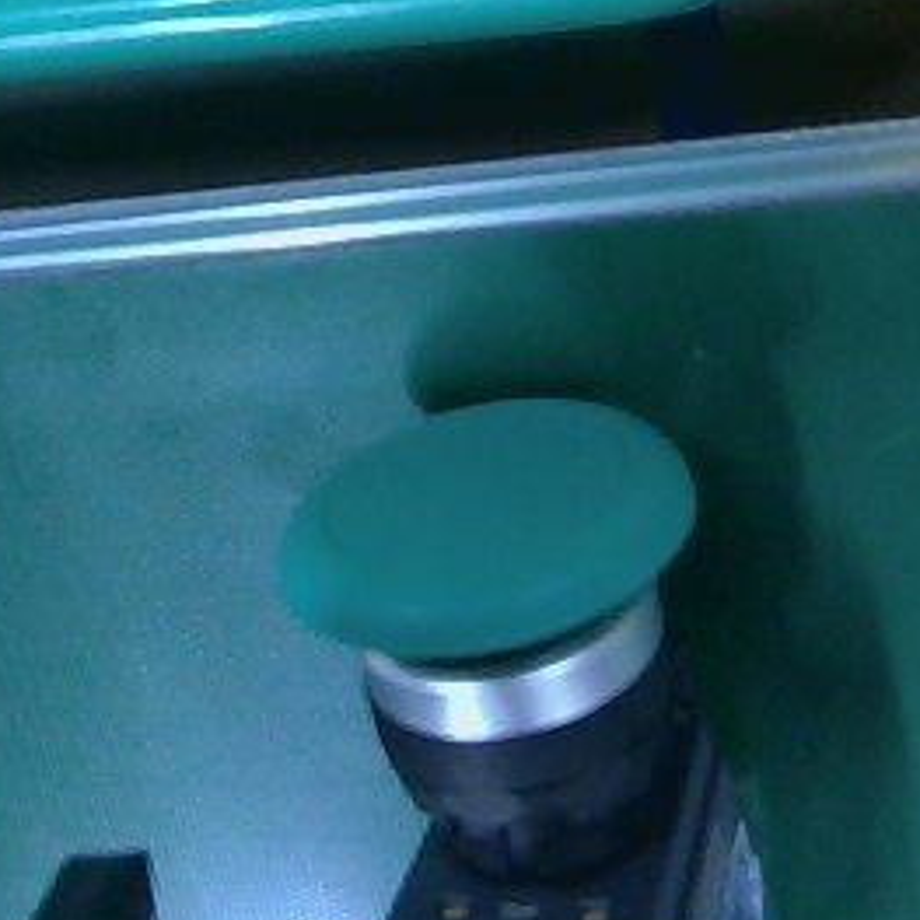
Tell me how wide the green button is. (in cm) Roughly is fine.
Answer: 4
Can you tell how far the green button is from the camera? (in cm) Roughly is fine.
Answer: 15
